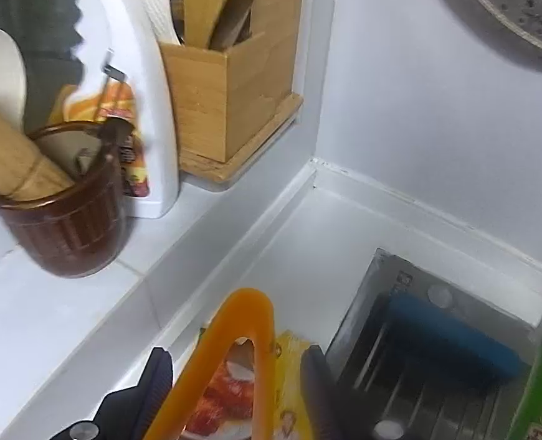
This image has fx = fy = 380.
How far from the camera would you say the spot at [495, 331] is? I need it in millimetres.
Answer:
407 millimetres
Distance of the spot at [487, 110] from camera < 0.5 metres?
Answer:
yes
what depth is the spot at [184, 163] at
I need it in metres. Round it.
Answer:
0.32 metres
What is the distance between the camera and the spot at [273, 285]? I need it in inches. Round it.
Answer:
17 inches
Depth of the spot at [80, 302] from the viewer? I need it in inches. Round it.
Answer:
10 inches
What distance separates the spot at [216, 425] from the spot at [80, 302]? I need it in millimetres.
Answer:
163 millimetres
